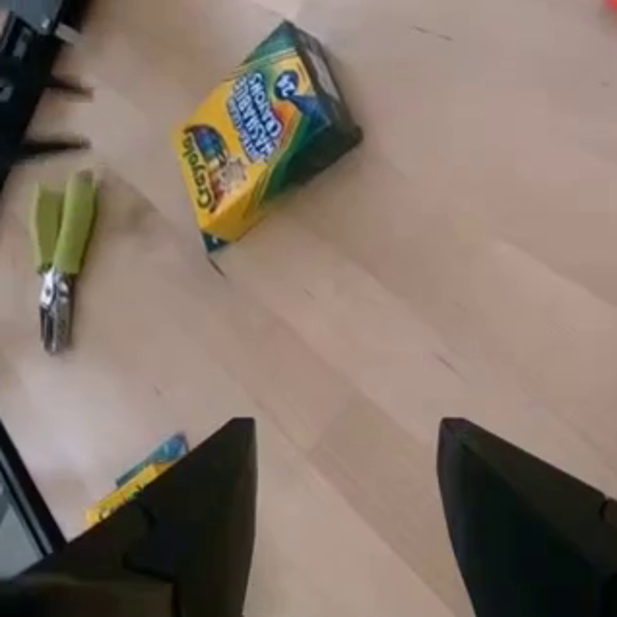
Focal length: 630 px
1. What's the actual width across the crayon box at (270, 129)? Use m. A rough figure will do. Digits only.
0.10
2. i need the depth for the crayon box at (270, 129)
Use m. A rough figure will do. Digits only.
0.33
